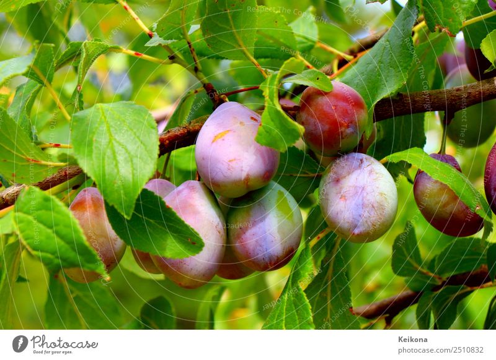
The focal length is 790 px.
closest to lens, the serrated leaf seen at <116, 150> or the leaf stem seen at <142, 56> ... the serrated leaf
grip width for the serrated leaf seen at <116, 150> ... 3 cm
the plum seen at <205, 226> span across ... 3 cm
object length the plum seen at <205, 226> ... 5 cm
the leaf stem seen at <142, 56> real-world length ... 3 cm
